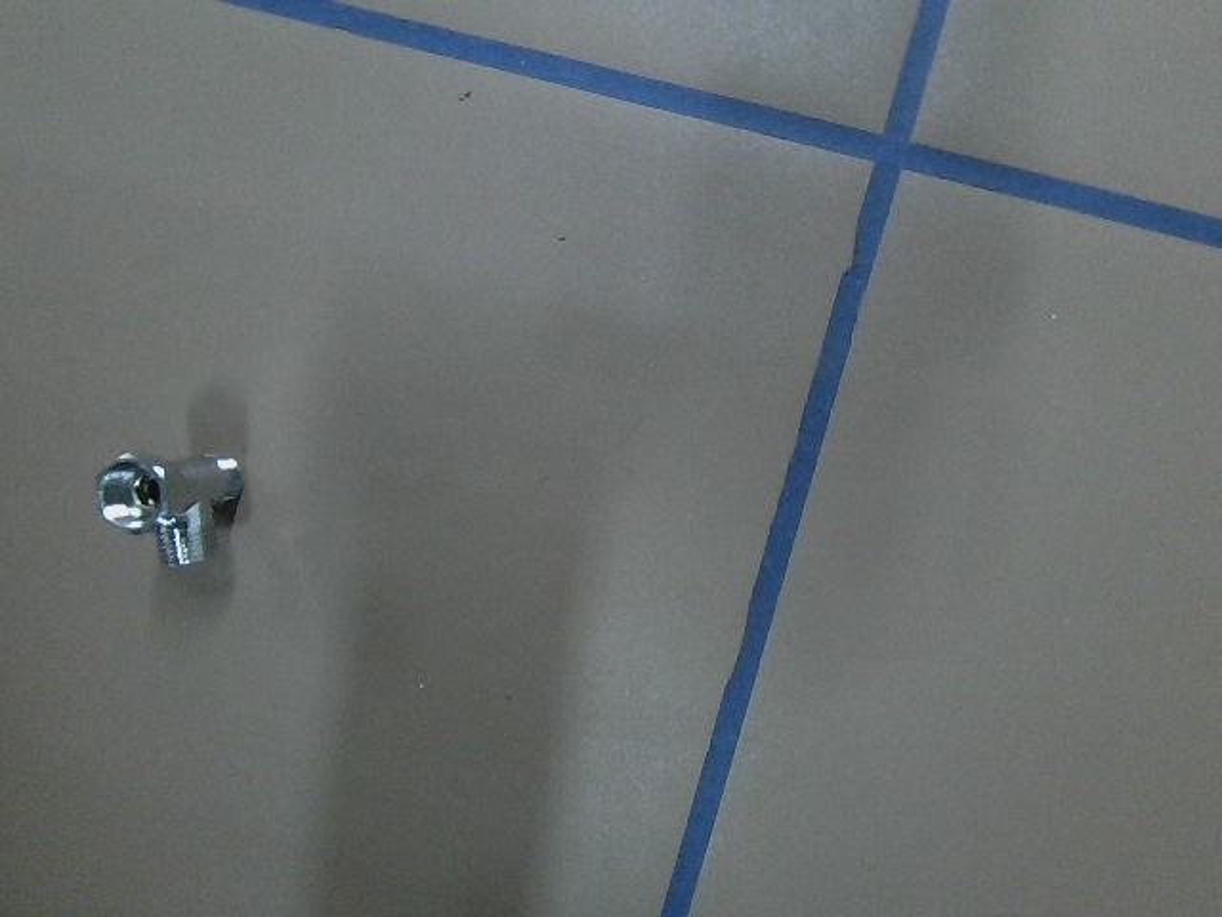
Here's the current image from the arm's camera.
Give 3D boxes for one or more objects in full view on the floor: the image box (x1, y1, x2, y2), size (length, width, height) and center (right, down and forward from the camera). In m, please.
- chrome metal pipe fitting: [97, 453, 244, 567], [0.040, 0.024, 0.055], [-0.155, 0.018, 0.319] m

